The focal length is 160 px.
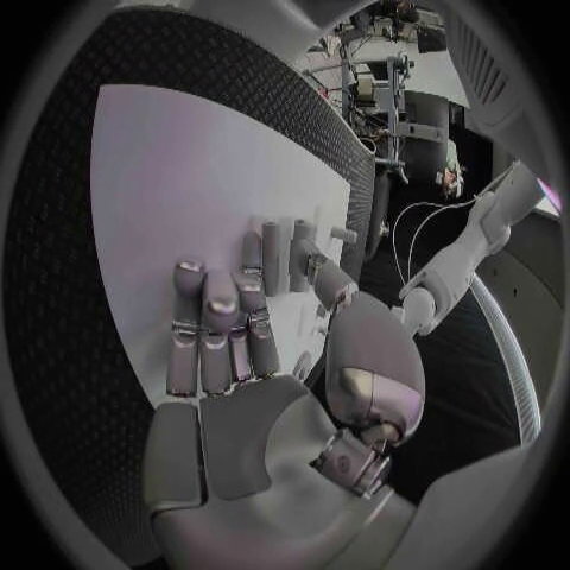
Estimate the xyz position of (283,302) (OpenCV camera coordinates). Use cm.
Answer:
(0.2, 1.8, 20.1)

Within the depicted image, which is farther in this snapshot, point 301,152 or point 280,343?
point 280,343

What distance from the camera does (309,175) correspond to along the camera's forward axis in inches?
6.95

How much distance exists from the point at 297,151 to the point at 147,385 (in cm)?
22.3

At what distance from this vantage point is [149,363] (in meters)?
0.085

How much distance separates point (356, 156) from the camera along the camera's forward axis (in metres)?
0.310

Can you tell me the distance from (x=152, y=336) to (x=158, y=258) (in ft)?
0.143

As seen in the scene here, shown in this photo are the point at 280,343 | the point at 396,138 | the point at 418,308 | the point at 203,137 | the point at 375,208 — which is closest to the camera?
the point at 203,137

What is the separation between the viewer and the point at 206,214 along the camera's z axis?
3.87 inches

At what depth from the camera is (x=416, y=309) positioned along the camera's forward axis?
0.286 m

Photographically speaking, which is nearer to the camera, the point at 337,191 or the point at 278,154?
the point at 278,154

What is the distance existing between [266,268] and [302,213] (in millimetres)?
88

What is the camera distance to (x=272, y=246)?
12.4 cm

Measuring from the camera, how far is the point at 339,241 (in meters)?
0.311

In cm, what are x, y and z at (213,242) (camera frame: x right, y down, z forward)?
(-5.0, -2.4, 10.8)

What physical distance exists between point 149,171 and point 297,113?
157 mm

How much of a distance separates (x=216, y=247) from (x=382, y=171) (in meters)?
1.381

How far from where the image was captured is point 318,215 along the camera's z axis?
0.217 metres

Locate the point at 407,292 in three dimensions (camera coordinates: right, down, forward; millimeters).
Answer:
(309, 16, 317)

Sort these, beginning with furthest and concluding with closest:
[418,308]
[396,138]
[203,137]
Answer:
[396,138]
[418,308]
[203,137]

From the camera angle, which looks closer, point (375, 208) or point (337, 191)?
point (337, 191)

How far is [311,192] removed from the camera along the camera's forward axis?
190 millimetres
